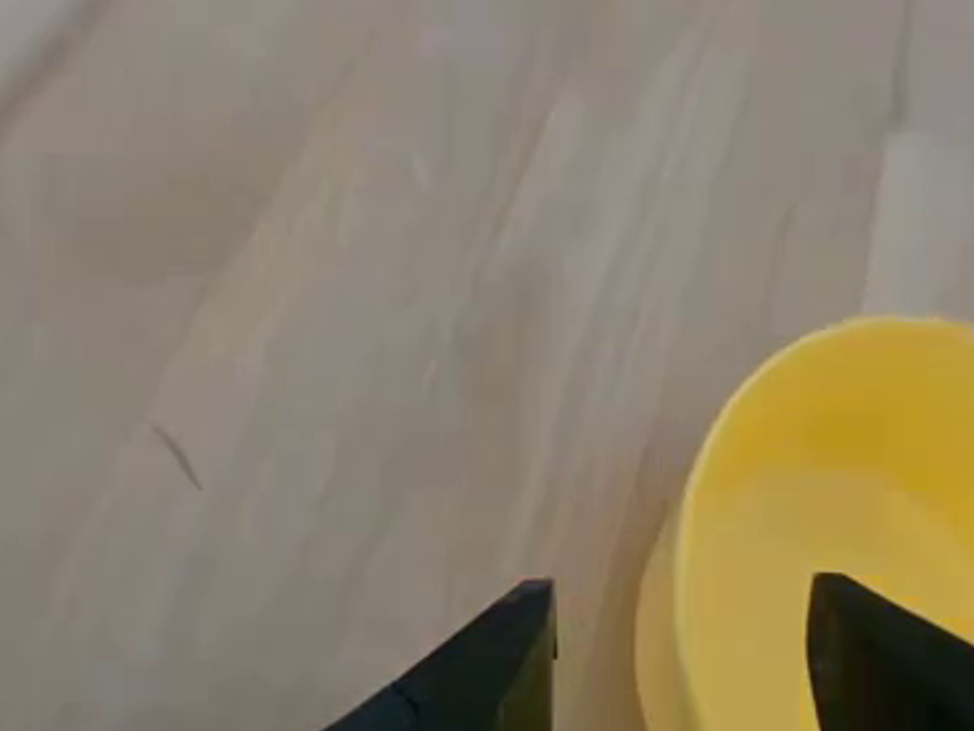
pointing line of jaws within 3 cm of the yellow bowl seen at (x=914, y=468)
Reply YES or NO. NO
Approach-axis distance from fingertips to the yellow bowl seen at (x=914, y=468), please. Along the gripper's pointing direction, the yellow bowl seen at (x=914, y=468) lies ahead of the fingertips by 8.5 cm.
